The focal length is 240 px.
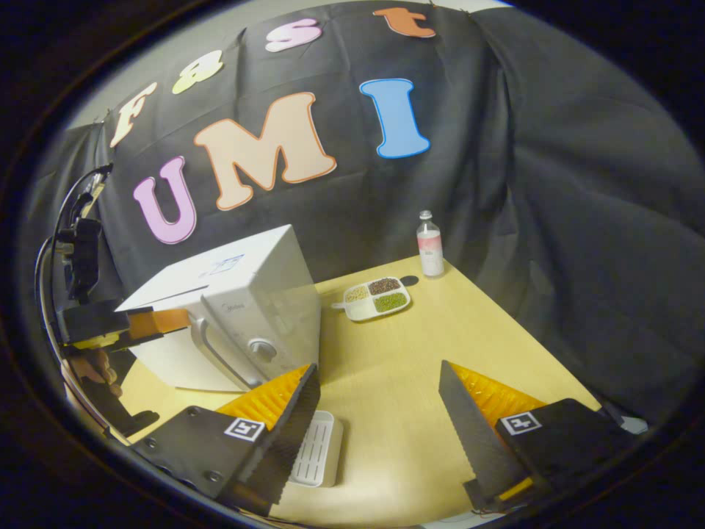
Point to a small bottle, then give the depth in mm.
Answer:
[429, 253], 537 mm

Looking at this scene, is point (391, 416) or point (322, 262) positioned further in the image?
point (322, 262)

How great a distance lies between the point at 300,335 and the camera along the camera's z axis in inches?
14.40

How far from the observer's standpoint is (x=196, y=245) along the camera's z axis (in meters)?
0.64

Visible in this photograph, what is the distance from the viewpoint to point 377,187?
2.020 ft

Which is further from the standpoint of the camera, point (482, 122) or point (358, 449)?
point (482, 122)

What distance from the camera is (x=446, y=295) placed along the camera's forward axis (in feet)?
1.60

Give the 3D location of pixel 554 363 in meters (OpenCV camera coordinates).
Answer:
(0.301, 0.170, 0.225)

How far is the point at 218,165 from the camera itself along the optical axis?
53.5 cm

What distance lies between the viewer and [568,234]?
0.45 m

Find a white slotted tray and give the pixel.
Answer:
(317, 459)

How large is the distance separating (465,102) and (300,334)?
0.80m

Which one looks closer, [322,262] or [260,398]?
[260,398]

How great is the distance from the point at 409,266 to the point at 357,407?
0.47m

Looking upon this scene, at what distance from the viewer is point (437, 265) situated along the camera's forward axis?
1.794 ft

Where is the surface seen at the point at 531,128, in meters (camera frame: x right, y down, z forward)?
(0.509, -0.468, 0.425)

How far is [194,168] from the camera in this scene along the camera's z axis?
1.723 ft

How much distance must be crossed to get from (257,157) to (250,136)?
0.08m

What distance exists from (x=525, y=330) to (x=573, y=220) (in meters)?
0.42

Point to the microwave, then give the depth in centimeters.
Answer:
(235, 294), 26.0 centimeters
